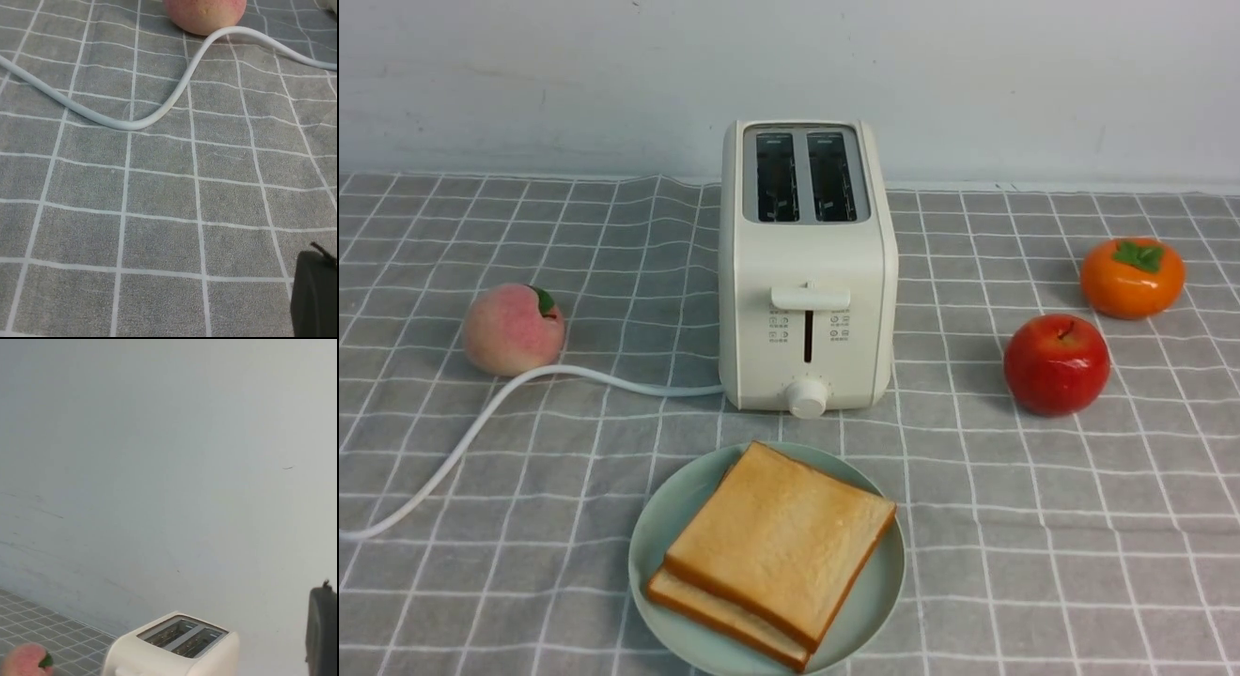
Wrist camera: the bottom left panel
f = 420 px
Prompt: Let me know whether the spot at (327, 463) is farther from the camera than 20 inches.
1) Yes
2) No
Response: 1

Prompt: From where this photo was taken, how far away is the wall near (196, 456)?
1) 35 inches
2) 20 inches
3) 6 inches
4) 11 inches
Response: 1

Prompt: From this vantage point, how far off is the spot at (147, 609)?
1) 21 inches
2) 38 inches
3) 68 inches
Response: 2

Prompt: In this photo, does the spot at (274, 567) lie less than 40 inches from the point the shot was taken from?
1) No
2) Yes
Response: 2

Prompt: What is the direct line distance between the wall near (196, 456) and the spot at (220, 406)?
1) 4 inches
2) 9 inches
Response: 1

